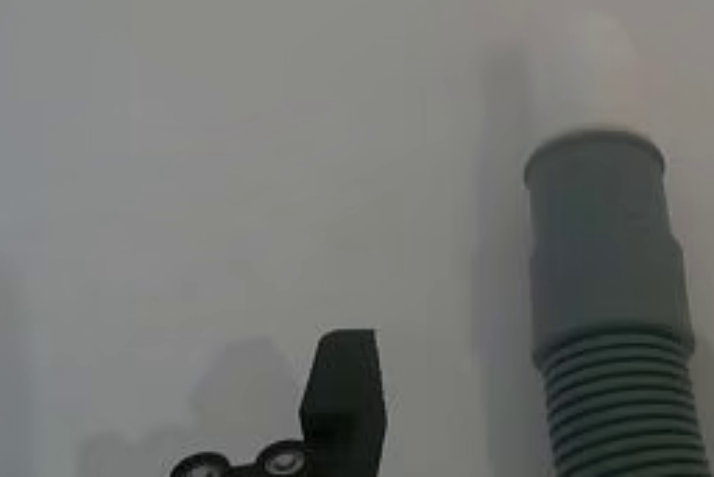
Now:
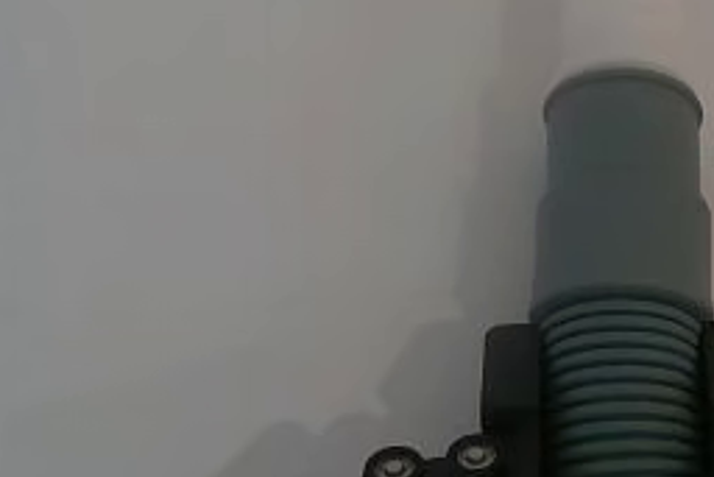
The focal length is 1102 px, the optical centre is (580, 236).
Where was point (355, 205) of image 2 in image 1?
[379, 268]
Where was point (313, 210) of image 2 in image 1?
[343, 276]
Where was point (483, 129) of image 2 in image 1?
[489, 192]
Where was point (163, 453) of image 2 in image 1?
out of view
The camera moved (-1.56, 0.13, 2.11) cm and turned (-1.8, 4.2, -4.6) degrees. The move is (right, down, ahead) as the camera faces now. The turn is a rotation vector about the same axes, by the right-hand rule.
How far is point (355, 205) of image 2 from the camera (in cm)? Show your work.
Match in image 1: (379, 268)
Lens distortion: small
With the camera's turn undone = (379, 268) rotated by (1.8, -4.2, 4.6) degrees = (294, 214)
Parallax in x = 294 - 355 = -61 px
Pixels from centre = 294 - 580 = -286 px
Depth = (focal length * move right - pixels from centre * move ahead) / parallax = (1102 * (-1.56) - (-286) * 2.11) / (-61) = (-1719.12 - (-603.46)) / (-61) = -1115.66 / (-61) = 18.3 cm
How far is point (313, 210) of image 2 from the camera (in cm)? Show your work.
Match in image 1: (343, 276)
Lens distortion: small
With the camera's turn undone = (343, 276) rotated by (1.8, -4.2, 4.6) degrees = (256, 219)
Parallax in x = 256 - 313 = -57 px
Pixels from centre = 256 - 580 = -324 px
Depth = (focal length * move right - pixels from centre * move ahead) / parallax = (1102 * (-1.56) - (-324) * 2.11) / (-57) = (-1719.12 - (-683.64)) / (-57) = -1035.48 / (-57) = 18.2 cm
